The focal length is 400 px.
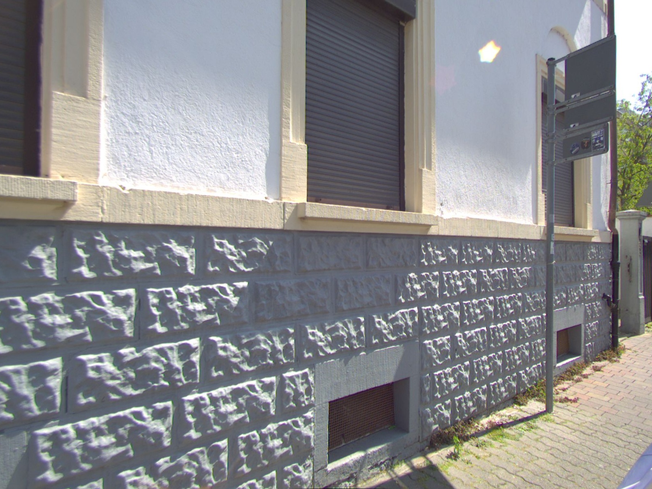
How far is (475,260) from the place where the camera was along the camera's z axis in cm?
323

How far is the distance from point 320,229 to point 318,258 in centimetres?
16

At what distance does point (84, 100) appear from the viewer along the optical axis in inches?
63.4

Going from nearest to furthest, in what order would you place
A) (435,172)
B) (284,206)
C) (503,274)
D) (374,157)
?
(284,206)
(374,157)
(435,172)
(503,274)

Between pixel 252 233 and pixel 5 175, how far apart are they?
97cm

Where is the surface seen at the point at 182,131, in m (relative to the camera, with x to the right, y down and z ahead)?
(-0.66, -0.50, 1.88)

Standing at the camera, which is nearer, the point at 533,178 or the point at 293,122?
the point at 293,122

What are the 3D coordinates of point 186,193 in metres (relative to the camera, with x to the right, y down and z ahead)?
(-0.62, -0.22, 1.82)

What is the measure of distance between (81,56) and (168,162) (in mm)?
484

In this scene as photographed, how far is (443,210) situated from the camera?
121 inches

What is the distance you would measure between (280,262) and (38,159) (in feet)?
3.55

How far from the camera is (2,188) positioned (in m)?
1.40

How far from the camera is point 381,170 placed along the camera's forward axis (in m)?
2.78

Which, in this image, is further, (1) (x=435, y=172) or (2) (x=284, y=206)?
(1) (x=435, y=172)

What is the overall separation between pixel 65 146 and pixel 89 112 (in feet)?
0.50

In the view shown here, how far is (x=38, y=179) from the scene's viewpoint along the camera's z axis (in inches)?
56.3

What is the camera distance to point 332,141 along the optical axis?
98.9 inches

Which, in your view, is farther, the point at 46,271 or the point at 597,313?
the point at 597,313

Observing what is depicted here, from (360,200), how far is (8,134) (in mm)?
1802

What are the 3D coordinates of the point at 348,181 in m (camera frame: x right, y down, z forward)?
(0.15, -0.39, 2.60)

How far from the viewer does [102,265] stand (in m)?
1.61

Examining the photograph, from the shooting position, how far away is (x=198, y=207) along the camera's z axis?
1.84m

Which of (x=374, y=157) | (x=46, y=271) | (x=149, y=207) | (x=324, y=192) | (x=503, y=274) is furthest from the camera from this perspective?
(x=503, y=274)
